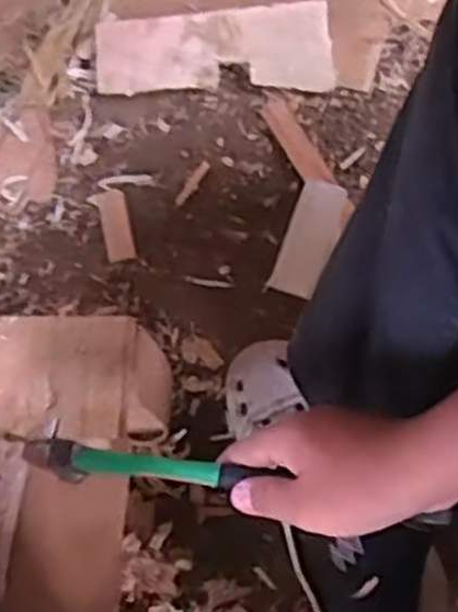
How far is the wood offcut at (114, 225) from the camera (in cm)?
81.5
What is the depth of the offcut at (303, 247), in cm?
76.3
